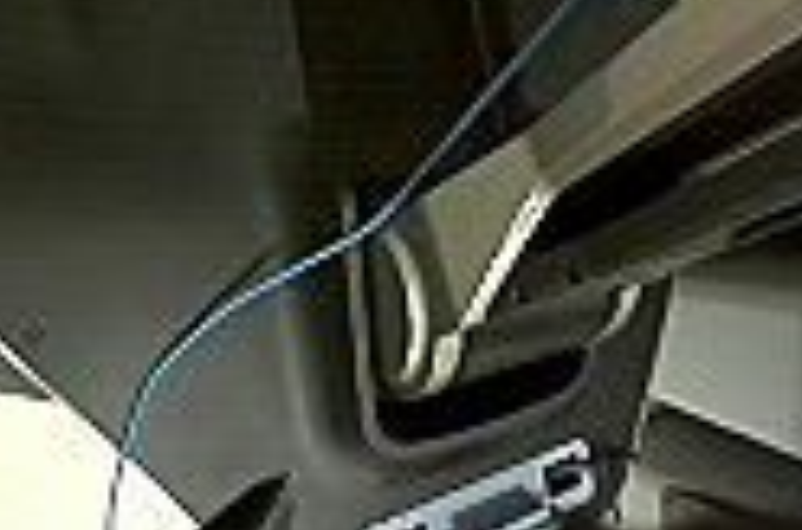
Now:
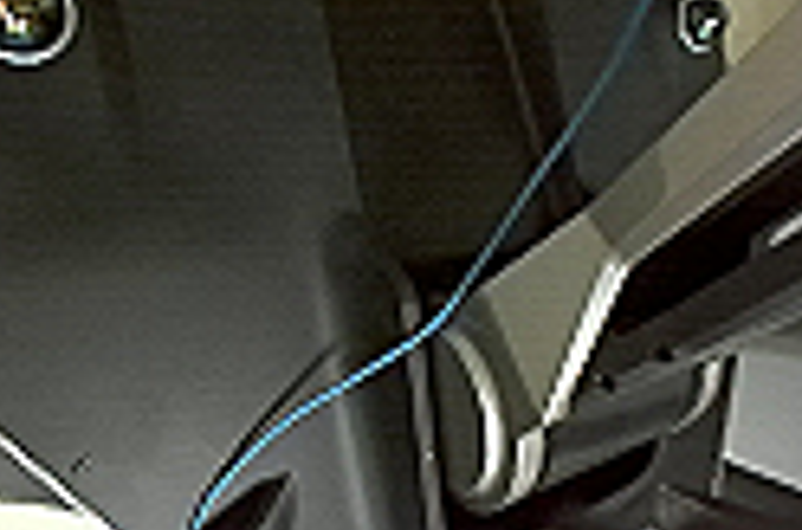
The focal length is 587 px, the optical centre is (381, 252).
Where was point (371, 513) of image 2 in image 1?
[308, 401]
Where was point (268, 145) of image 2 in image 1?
[219, 50]
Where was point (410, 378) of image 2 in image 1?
[346, 274]
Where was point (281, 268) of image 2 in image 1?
[228, 168]
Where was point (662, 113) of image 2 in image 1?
[614, 54]
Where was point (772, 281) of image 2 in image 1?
moved
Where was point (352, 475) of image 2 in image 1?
[291, 364]
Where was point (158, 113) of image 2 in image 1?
[111, 11]
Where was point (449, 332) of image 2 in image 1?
[384, 235]
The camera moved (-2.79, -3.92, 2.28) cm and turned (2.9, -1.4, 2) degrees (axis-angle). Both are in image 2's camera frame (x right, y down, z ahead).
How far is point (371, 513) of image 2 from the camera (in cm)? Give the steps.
Match in image 1: (308, 401)
Lens distortion: small
Corrected for the turn = (308, 401) rotated by (-2.9, 1.4, -2) degrees = (327, 435)
Shift in y = 435 - 513 = -78 px
Pixels from centre = 435 - 252 = 183 px
Depth = (focal length × move down - pixels from centre × move ahead) / shift = (587 × (-3.92) - 183 × 2.28) / (-78) = (-2301.04 - 417.24) / (-78) = -2718.28 / (-78) = 34.8 cm
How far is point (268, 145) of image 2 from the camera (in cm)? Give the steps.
Match in image 1: (219, 50)
Lens distortion: small
Corrected for the turn = (219, 50) rotated by (-2.9, 1.4, -2) degrees = (230, 89)
Shift in y = 89 - 145 = -56 px
Pixels from centre = 89 - 252 = -163 px
Depth = (focal length × move down - pixels from centre × move ahead) / shift = (587 × (-3.92) - (-163) × 2.28) / (-56) = (-2301.04 - (-371.64)) / (-56) = -1929.4 / (-56) = 34.5 cm
